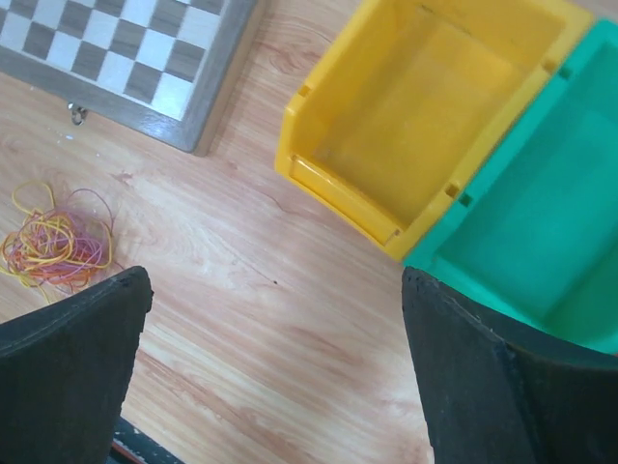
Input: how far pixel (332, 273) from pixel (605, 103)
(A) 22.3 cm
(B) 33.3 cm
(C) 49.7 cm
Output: A
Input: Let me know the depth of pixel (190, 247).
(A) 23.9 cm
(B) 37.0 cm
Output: B
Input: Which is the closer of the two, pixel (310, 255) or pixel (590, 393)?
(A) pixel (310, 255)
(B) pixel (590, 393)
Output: B
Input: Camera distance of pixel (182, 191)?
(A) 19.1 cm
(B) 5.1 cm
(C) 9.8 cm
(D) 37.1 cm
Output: D
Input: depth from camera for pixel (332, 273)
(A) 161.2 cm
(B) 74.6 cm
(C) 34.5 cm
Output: C
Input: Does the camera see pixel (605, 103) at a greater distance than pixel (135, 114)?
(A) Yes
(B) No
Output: B
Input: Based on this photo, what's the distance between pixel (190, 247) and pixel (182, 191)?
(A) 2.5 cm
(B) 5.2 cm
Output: B
